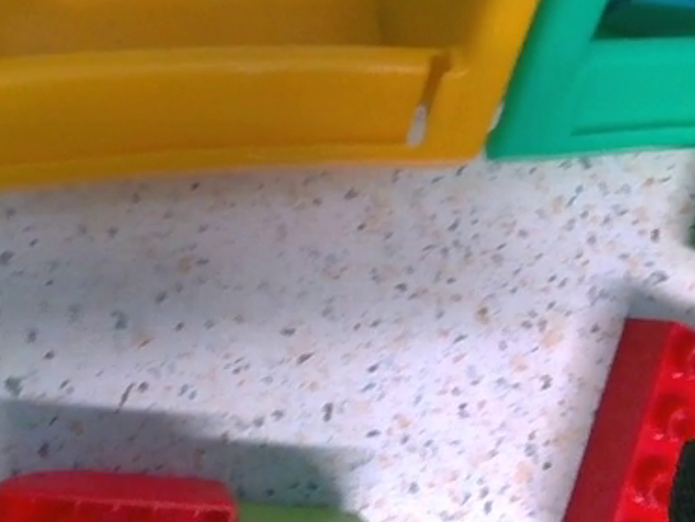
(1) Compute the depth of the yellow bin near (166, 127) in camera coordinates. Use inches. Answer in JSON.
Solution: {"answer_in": 5.5}
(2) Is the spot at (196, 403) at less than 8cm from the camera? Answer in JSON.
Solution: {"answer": false}
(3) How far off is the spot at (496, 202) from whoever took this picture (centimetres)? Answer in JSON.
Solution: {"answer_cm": 19.3}
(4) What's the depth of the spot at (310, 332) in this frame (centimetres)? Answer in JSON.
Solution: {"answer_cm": 17.9}
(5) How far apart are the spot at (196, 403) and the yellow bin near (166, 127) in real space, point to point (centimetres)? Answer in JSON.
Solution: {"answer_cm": 6.8}
